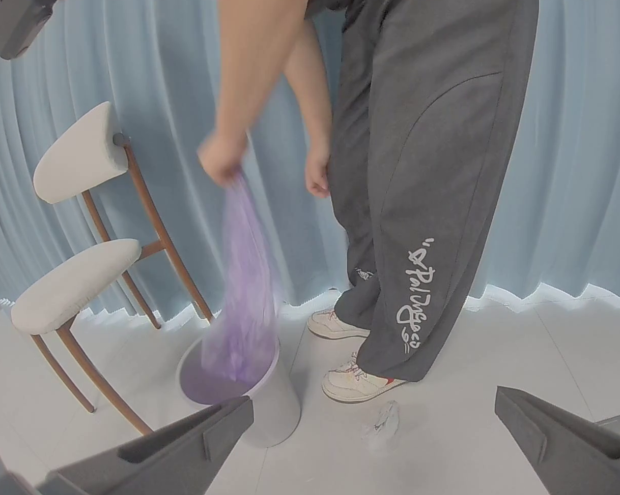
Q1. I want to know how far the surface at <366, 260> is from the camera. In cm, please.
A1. approximately 64.9cm

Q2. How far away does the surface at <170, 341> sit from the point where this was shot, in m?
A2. approximately 0.999m

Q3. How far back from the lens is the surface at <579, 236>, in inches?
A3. approximately 20.9in

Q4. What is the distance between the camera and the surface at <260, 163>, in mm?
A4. approximately 677mm

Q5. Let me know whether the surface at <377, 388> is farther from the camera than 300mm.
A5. yes

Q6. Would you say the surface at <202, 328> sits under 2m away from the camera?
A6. yes

